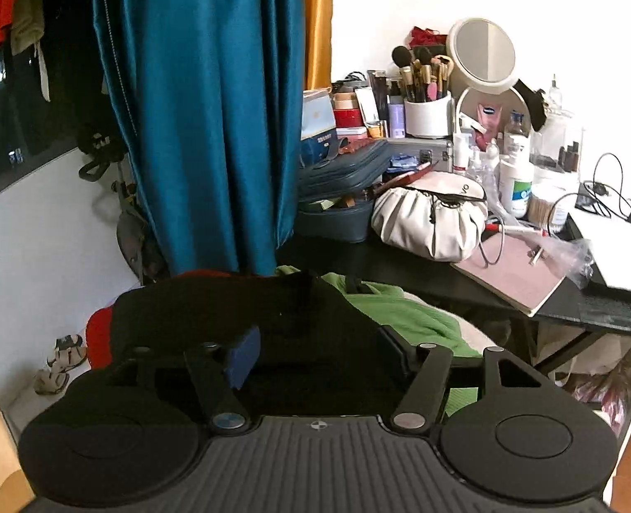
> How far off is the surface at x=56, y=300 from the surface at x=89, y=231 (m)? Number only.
0.433
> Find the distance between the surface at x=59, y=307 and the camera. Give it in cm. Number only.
123.9
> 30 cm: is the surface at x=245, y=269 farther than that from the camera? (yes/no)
yes
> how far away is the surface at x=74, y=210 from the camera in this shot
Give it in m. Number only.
1.236
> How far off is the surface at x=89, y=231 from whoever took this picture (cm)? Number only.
133.2
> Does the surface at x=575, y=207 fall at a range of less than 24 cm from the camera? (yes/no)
no
